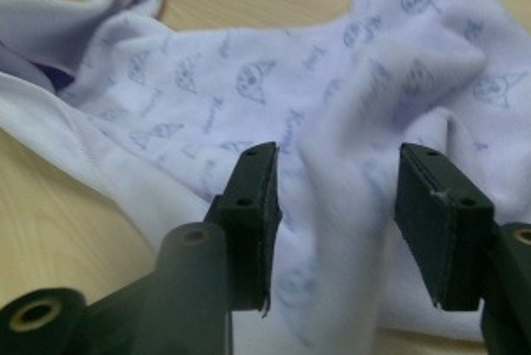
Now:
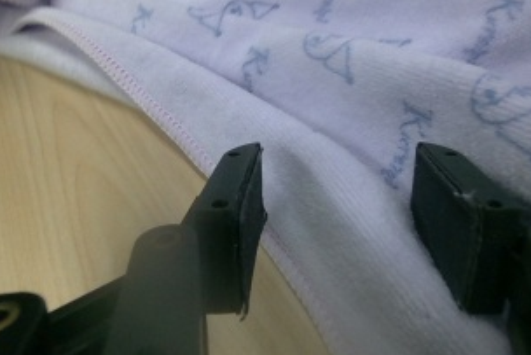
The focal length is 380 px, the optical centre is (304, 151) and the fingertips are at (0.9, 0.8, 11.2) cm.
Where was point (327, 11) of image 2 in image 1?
[209, 126]
